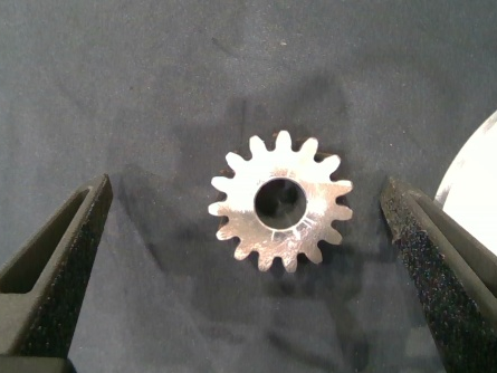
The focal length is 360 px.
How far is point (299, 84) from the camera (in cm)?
12.4
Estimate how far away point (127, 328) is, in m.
0.14
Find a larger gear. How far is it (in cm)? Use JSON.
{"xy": [280, 178], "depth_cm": 11.8}
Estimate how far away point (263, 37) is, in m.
0.12
